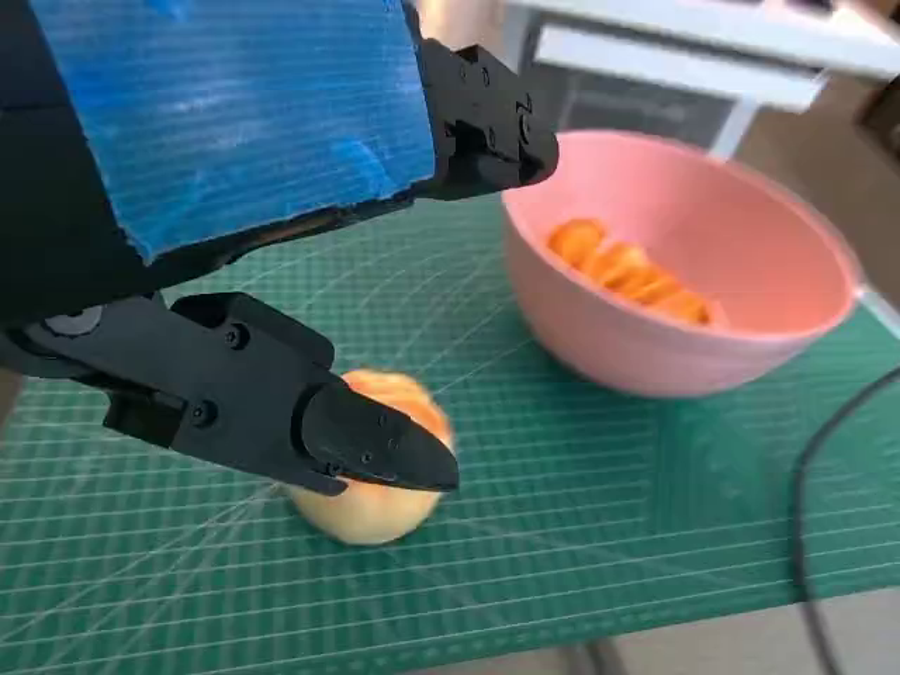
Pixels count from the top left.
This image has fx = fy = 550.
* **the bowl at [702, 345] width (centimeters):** 15.0
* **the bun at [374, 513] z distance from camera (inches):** 8.1
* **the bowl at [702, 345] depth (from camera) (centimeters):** 22.5
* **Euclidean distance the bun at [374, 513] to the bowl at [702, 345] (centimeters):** 14.7
